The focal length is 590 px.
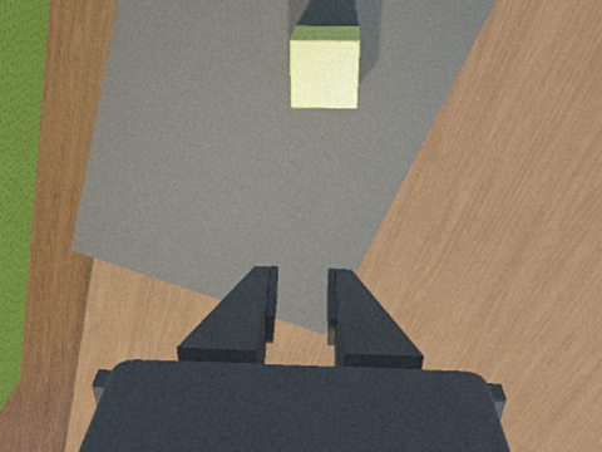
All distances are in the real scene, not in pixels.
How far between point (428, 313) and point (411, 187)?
0.147 meters

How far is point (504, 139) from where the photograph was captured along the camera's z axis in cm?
51.3

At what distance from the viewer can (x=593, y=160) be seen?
1.693ft

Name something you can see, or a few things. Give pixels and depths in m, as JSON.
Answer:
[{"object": "block", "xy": [325, 67], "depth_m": 0.442}]

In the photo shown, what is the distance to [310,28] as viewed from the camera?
1.540ft

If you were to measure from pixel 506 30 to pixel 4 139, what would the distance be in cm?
97.7

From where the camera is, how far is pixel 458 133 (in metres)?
0.514

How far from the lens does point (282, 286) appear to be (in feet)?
2.001

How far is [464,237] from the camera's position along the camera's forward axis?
565 mm

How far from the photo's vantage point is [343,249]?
22.89 inches

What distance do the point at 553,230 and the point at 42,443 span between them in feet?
5.724

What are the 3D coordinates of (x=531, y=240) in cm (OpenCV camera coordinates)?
(21.8, 1.4, 56.1)

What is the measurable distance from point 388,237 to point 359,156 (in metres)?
0.090

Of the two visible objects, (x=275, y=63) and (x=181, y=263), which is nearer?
(x=275, y=63)

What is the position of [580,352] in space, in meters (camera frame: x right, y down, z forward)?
(0.294, 0.133, 0.623)

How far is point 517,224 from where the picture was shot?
1.815ft
